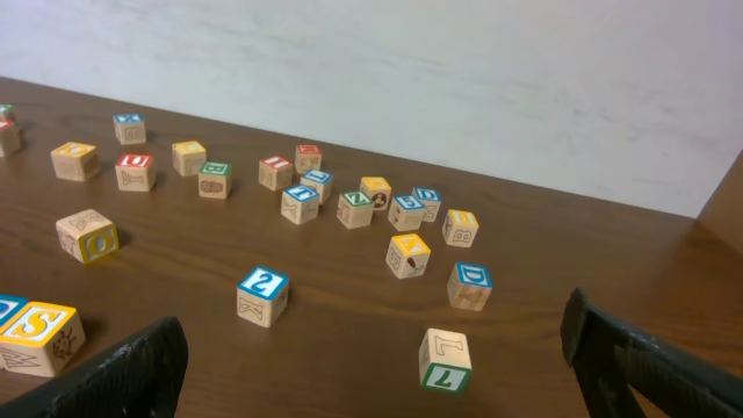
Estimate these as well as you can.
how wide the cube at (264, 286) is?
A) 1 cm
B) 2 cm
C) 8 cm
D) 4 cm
D)
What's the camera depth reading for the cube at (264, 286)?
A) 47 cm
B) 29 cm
B)
